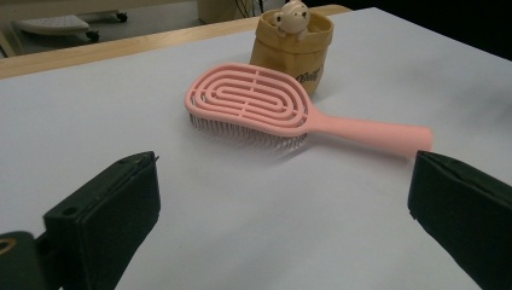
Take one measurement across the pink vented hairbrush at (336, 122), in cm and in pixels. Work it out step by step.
Physical size ≈ 21.7 cm
Edge pixels: (191, 87), (431, 145)
Size in pixels = √((431 - 191)² + (145 - 87)²) = 247 px
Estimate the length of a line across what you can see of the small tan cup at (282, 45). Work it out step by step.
Physical size ≈ 7.3 cm
Edge pixels: (256, 38), (325, 57)
Size in pixels = √((325 - 256)² + (57 - 38)²) = 72 px
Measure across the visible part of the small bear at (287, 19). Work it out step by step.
Physical size ≈ 3.0 cm
Edge pixels: (274, 19), (309, 19)
Size in pixels = 309 - 274 = 35 px
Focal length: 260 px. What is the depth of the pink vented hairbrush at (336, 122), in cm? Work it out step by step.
Depth = focal length · physical size / size in pixels = 260 · 21.7 / 247 = 22.8 cm
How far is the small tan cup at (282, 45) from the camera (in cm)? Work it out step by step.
Depth = focal length · physical size / size in pixels = 260 · 7.3 / 72 = 26.4 cm
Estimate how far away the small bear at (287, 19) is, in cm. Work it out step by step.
Depth = focal length · physical size / size in pixels = 260 · 3.0 / 35 = 22.3 cm
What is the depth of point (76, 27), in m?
1.497
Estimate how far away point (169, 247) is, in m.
0.166
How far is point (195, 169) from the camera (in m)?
0.213
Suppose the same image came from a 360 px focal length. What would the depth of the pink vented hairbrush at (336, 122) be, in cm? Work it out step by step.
Depth = focal length · physical size / size in pixels = 360 · 21.7 / 247 = 31.6 cm
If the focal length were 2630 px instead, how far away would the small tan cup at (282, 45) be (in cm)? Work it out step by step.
Depth = focal length · physical size / size in pixels = 2630 · 7.3 / 72 = 266.7 cm
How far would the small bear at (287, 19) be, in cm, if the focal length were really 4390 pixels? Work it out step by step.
Depth = focal length · physical size / size in pixels = 4390 · 3.0 / 35 = 376.3 cm
